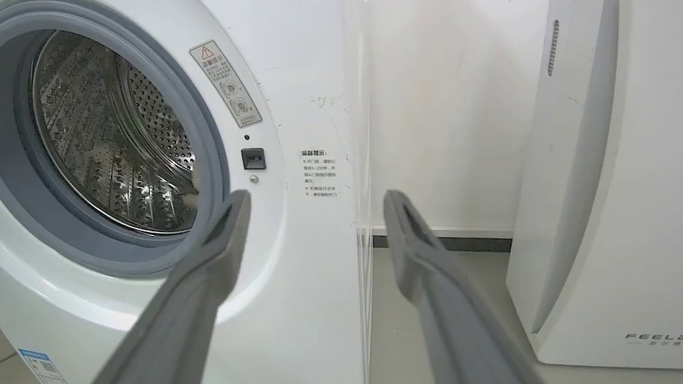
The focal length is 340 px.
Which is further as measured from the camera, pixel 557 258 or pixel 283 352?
pixel 557 258

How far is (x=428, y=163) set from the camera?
2.813 feet

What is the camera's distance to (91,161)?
60.1cm

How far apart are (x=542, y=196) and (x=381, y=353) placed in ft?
1.363

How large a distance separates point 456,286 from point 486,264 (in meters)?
0.910

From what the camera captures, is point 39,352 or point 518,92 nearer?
point 39,352

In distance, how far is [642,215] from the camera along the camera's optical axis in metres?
0.456

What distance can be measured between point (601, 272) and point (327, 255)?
42.1 centimetres

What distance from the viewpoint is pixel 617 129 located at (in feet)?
1.371

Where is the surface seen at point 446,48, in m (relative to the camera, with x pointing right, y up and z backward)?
(0.221, 0.304, -0.722)

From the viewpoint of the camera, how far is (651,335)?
56.6 cm

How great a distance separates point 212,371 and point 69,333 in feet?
0.773

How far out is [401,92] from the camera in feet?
2.555

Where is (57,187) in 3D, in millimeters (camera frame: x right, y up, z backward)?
(-422, 6, -461)

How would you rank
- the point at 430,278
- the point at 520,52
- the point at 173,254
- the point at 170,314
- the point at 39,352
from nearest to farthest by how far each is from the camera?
the point at 170,314 < the point at 430,278 < the point at 173,254 < the point at 39,352 < the point at 520,52

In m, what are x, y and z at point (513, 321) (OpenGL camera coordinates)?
(0.355, -0.268, -0.735)

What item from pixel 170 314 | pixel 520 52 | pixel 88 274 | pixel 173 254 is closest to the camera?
pixel 170 314

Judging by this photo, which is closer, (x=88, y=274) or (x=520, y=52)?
(x=88, y=274)

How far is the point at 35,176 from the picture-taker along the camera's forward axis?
17.03 inches

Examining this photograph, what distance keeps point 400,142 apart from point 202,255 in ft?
2.596

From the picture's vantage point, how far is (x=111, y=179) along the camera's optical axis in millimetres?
634

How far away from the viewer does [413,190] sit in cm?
89.5

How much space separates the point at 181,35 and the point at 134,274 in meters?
0.316
